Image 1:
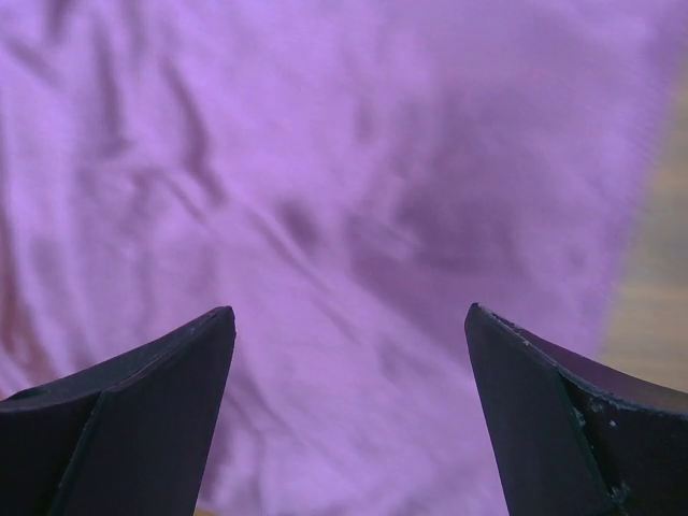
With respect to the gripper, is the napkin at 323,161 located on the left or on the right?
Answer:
left
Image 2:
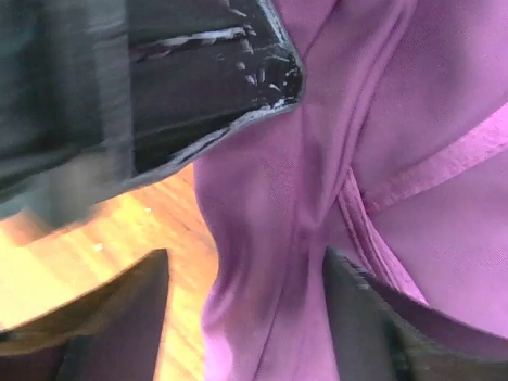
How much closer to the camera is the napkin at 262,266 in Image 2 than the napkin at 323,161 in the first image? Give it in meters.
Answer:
0.05 meters
